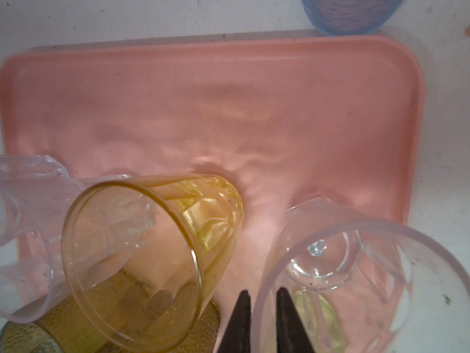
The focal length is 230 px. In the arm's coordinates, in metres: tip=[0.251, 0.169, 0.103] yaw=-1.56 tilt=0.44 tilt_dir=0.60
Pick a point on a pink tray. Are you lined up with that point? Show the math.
Pink tray: pixel (294, 116)
Where the gripper would land: (263, 302)
Error right in the picture ~ 0.001 m
Error up in the picture ~ 0.081 m
Picture right, in the arm's axes = (cos(yaw), sin(yaw)) = (cos(-1.56), sin(-1.56)) = (0.011, -1.000)
Picture up, in the arm's axes = (-sin(yaw), cos(yaw)) = (1.000, 0.011)
Move = error right * picture right + error up * picture up = 0.001 * (0.011, -1.000) + 0.081 * (1.000, 0.011) = (0.081, 0.000) m
New position = tip + move = (0.251, 0.169) + (0.081, 0.000) = (0.332, 0.169) m
Distance to move = sqrt(0.081**2 + 0.000**2) = 0.081 m
Lined up (within 0.02 m)? 0.081 >= 0.02, so no
